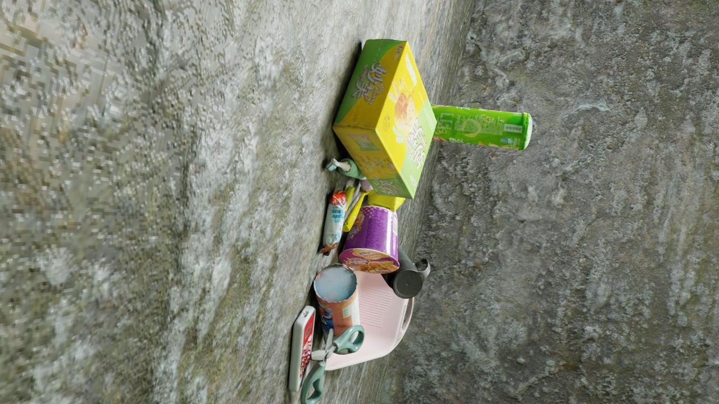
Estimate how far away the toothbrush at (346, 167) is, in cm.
80.3
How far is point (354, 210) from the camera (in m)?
0.907
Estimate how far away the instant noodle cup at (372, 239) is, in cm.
95.3
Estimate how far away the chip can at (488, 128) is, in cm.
98.3
